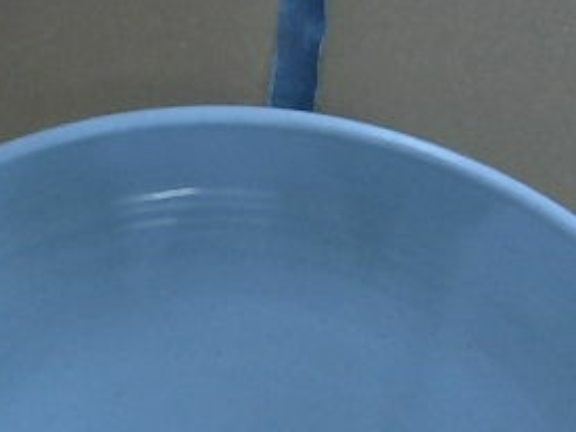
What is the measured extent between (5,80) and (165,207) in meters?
0.044

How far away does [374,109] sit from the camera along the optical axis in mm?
197

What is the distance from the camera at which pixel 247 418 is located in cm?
18.2

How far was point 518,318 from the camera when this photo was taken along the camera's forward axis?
189 mm

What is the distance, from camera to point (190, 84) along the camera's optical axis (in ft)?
0.638

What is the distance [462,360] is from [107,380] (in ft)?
0.221

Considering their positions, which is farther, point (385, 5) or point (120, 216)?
point (385, 5)

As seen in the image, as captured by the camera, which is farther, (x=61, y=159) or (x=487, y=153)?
(x=487, y=153)

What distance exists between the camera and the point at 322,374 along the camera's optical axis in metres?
0.185

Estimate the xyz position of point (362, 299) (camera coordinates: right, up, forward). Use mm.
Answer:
(14, -16, 188)

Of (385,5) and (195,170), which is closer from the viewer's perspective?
(195,170)

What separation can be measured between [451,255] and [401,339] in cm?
1.9

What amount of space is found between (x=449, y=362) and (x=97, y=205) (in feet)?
0.240

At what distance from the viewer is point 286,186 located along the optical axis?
0.182 meters

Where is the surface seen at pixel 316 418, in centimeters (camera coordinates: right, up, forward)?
(0.5, -3.8, 18.4)

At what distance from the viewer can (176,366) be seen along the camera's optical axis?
183mm

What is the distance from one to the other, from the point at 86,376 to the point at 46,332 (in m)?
0.011

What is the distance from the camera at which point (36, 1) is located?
0.194 meters

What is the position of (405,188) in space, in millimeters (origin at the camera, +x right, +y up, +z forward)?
(22, 5, 182)

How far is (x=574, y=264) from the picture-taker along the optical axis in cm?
18.6
